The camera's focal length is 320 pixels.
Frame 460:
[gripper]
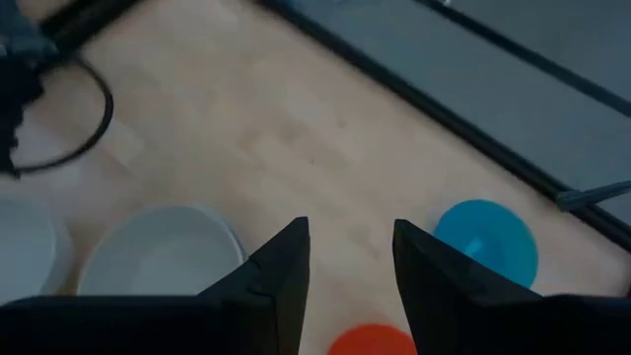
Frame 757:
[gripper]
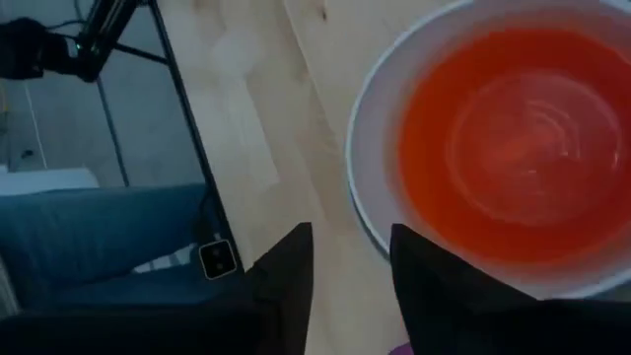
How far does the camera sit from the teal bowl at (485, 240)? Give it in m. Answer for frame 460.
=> 0.410 m
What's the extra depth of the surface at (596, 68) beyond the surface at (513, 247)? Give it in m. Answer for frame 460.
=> 0.951 m
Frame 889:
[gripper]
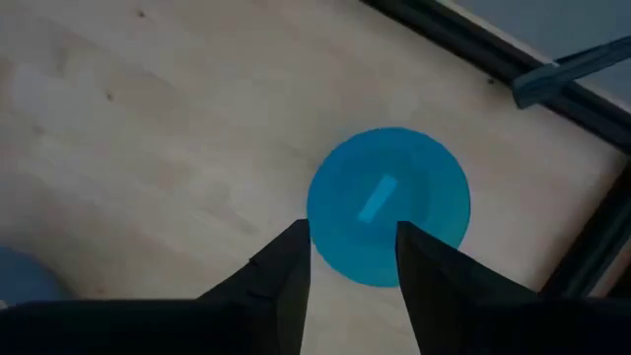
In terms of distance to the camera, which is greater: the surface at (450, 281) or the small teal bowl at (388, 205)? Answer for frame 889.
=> The small teal bowl at (388, 205)
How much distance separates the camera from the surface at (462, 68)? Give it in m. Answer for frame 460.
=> 1.361 m
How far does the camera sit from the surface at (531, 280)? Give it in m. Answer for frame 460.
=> 0.359 m
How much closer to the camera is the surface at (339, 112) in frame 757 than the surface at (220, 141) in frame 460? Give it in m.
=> 0.164 m
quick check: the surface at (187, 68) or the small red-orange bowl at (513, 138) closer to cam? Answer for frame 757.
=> The small red-orange bowl at (513, 138)
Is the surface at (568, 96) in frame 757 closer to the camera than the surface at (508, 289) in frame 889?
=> No
